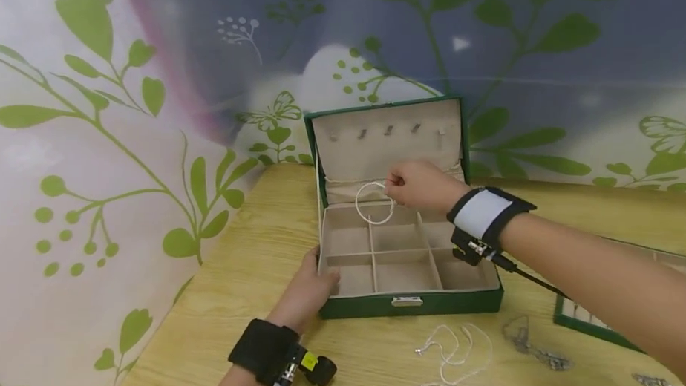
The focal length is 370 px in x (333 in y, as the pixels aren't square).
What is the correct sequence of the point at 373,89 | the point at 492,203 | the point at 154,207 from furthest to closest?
the point at 373,89, the point at 154,207, the point at 492,203

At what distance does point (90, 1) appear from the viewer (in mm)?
420

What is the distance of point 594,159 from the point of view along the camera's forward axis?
0.530 m

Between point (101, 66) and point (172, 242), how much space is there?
0.853 ft

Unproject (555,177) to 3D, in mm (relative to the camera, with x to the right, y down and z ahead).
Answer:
(337, -28, 586)

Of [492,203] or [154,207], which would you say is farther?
[154,207]

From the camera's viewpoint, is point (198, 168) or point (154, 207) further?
point (198, 168)

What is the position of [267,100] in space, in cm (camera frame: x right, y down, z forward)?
(-12.5, -17.1, 61.6)

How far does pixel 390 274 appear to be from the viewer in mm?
536

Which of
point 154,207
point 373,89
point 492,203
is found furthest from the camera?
point 373,89

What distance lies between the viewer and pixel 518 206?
360 millimetres

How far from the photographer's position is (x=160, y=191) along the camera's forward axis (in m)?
0.503

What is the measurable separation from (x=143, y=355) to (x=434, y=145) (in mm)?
514

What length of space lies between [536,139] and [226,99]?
0.482m

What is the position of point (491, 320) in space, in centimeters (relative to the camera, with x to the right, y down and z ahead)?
(18.6, 17.7, 47.5)

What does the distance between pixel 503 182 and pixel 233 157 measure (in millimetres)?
459

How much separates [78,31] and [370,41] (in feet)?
1.137

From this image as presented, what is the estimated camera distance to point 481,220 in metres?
0.351

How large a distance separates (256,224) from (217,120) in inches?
8.38

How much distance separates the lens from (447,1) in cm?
42.5

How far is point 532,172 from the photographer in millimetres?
588

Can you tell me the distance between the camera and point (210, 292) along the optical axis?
576 millimetres
